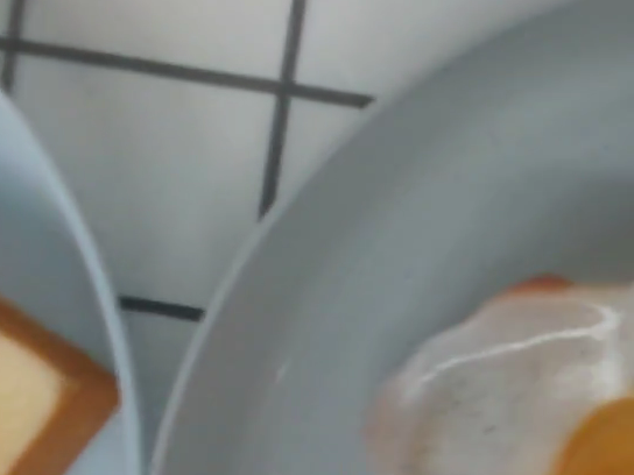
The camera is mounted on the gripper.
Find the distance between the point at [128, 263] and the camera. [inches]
Approximately 7.5 inches.
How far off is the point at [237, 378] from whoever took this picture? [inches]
Approximately 7.0 inches.
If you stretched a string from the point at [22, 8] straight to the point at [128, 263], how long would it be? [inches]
Approximately 2.0 inches.
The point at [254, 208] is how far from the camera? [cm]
Approximately 18.6 centimetres.
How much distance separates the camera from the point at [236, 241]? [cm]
Approximately 18.7 centimetres.
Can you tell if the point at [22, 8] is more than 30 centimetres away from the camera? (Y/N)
N.
